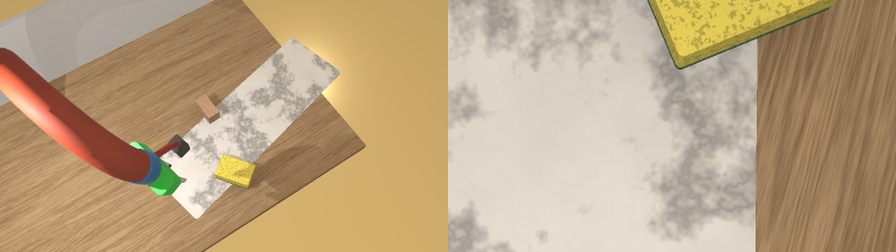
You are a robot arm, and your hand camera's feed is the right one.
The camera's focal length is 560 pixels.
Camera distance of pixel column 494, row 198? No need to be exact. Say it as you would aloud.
Thirty-three centimetres
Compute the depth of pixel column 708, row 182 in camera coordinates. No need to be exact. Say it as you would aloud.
Thirty-three centimetres
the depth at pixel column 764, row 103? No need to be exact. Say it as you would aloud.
Thirty-four centimetres
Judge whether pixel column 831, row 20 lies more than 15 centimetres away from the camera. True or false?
True
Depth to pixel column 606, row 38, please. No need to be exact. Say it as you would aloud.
Thirty-four centimetres
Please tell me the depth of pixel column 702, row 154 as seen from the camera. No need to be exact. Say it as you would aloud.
Thirty-three centimetres
